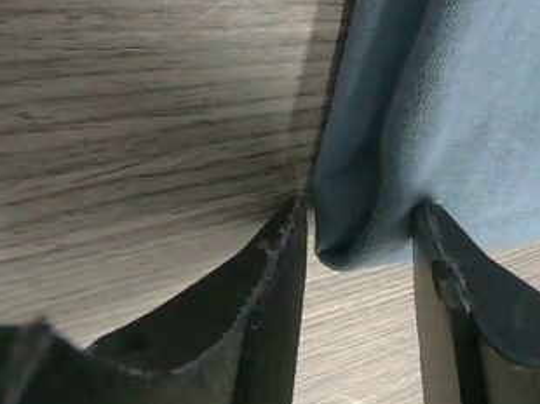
Of point [108, 295] and point [310, 267], the one with the larger depth is point [310, 267].
Relative to the camera, point [481, 61] sits at a depth of 137 mm.
Looking through the camera, point [159, 134] is about 126 mm away.
The picture puts point [239, 72] at a depth of 128 mm.
